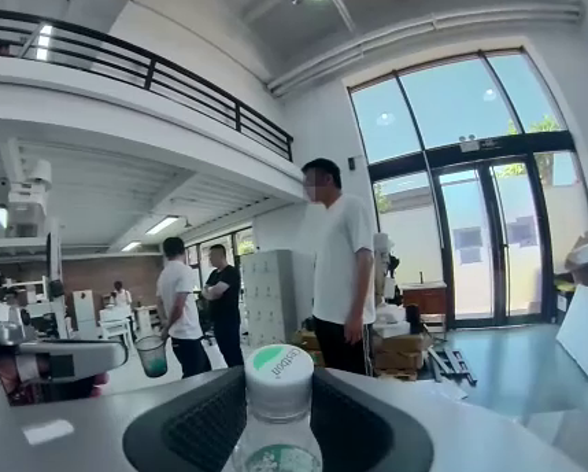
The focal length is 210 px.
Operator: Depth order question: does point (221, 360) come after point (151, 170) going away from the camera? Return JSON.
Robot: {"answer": true}
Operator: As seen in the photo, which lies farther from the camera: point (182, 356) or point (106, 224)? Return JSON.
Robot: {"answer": "point (106, 224)"}
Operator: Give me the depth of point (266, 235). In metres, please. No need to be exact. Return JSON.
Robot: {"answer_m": 4.0}
